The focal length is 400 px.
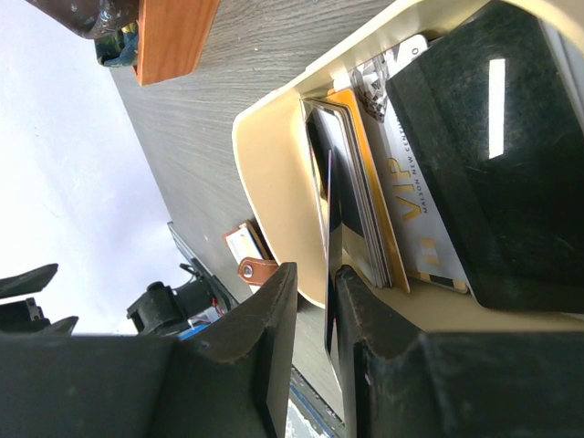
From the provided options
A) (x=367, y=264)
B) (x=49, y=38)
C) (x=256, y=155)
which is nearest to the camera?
(x=367, y=264)

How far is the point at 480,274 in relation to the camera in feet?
0.417

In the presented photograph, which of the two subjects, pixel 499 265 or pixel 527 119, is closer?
pixel 527 119

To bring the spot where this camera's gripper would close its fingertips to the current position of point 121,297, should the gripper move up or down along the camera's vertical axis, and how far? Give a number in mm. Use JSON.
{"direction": "down", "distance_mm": 180}

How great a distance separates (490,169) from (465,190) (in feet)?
0.039

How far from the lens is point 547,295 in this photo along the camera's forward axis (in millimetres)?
107

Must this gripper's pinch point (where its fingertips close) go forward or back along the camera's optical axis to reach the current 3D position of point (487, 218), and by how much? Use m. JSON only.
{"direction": "back", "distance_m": 0.033}

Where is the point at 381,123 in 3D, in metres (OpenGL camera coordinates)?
(0.033, 0.035, -0.144)

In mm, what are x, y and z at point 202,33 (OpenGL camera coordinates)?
(-64, 134, -290)

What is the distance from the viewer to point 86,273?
0.968 metres

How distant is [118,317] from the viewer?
3.399 ft

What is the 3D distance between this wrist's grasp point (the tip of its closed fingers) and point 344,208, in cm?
4.2

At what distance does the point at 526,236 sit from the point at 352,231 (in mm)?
82

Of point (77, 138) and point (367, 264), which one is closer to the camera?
point (367, 264)

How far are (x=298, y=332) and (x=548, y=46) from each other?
376 mm

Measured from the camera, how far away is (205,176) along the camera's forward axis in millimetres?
484

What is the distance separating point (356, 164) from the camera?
0.156 m

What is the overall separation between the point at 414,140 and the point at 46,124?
92.0 centimetres

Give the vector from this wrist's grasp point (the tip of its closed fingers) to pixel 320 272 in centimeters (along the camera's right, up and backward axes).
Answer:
(0.8, -1.0, -6.9)

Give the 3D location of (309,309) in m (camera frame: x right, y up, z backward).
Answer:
(0.017, -0.082, -0.355)

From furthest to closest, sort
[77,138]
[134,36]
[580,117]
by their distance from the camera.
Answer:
[77,138], [134,36], [580,117]

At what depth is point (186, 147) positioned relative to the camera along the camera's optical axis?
20.00 inches

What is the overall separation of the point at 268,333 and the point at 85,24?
0.805 feet

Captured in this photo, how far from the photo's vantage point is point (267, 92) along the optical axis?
25.0 centimetres

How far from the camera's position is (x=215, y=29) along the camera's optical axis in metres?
0.278

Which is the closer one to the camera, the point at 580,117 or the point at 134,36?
the point at 580,117

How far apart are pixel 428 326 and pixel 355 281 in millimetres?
44
